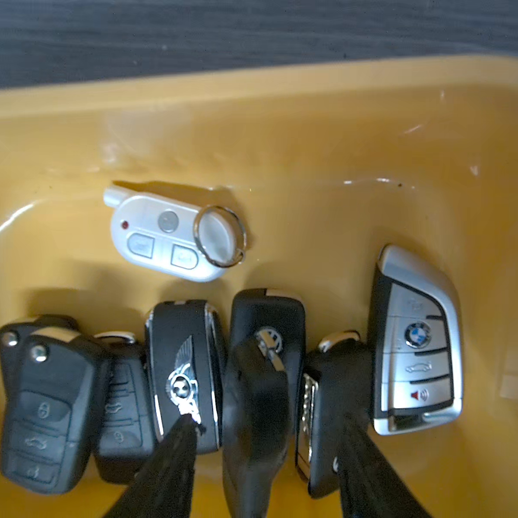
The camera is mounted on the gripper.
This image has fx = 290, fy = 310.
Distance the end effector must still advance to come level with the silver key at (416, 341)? 30 mm
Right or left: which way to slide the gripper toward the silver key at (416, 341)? Right
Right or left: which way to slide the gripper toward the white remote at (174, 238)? Left
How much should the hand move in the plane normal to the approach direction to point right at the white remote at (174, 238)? 43 mm left, 42 mm up
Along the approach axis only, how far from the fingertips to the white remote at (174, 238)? 48 mm
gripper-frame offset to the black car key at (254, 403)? 7 mm left, 12 mm up, 1 mm back
